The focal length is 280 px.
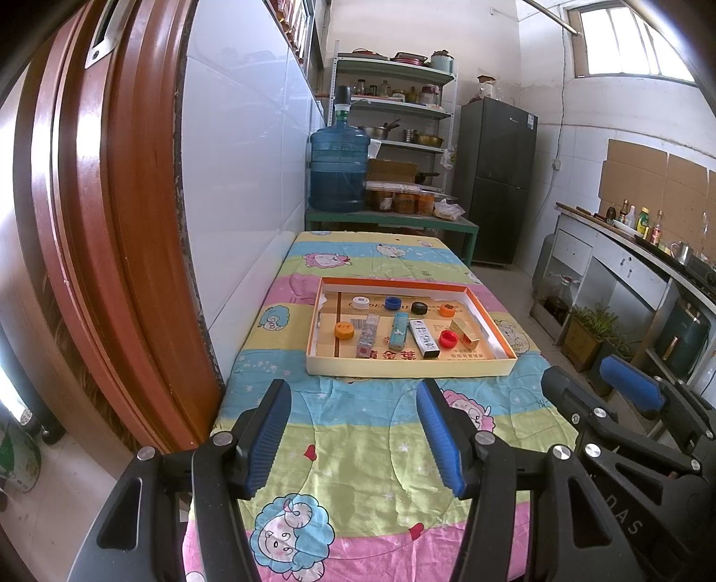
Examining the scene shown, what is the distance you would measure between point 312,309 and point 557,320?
5.055 ft

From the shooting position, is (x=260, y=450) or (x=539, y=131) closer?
(x=260, y=450)

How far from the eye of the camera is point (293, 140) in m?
0.69

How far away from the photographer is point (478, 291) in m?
0.60

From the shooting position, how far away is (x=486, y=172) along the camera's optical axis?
180.9cm

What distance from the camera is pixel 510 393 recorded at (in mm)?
330

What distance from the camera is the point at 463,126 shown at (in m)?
1.82

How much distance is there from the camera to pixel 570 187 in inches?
59.86

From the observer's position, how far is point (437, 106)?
1729 mm

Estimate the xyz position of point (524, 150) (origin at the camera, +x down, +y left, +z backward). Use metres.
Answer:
(-1.337, -1.404, -1.653)

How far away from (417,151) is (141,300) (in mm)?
2501

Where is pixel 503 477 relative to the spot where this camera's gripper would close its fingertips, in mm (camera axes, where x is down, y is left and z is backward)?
(10, -41, 74)

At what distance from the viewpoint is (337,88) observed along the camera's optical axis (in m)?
0.91

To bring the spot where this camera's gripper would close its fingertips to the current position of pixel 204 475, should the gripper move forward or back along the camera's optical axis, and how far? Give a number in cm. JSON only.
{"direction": "back", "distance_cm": 7.3}

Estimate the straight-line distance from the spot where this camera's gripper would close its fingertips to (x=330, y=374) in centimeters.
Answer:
22.1

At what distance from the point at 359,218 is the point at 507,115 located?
5.553ft

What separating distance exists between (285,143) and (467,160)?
73.97 inches

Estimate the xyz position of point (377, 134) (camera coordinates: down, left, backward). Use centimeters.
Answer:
(-143.5, -18.7, -187.0)

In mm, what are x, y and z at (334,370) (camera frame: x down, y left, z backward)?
(72, 25, -339)

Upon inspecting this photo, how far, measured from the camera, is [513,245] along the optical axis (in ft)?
7.09

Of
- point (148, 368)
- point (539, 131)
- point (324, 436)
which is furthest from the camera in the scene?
point (539, 131)

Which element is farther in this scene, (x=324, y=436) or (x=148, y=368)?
(x=324, y=436)

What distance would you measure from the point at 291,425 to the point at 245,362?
0.12 metres

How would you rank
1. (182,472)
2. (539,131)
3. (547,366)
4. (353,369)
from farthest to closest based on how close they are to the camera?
(539,131) → (547,366) → (353,369) → (182,472)

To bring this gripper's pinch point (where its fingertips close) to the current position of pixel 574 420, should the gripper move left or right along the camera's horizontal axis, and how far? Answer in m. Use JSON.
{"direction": "right", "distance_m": 0.104}

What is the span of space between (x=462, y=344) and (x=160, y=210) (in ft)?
1.44

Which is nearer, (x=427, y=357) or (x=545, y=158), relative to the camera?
(x=427, y=357)
